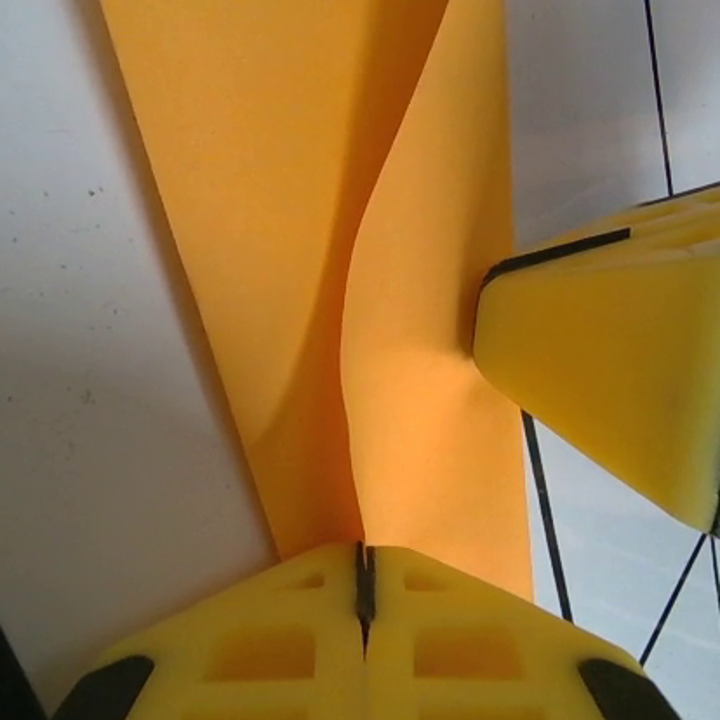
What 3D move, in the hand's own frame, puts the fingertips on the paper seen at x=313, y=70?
left: 0.7 cm; up: 6.3 cm; forward: 2.9 cm

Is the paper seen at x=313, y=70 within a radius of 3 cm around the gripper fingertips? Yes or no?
no

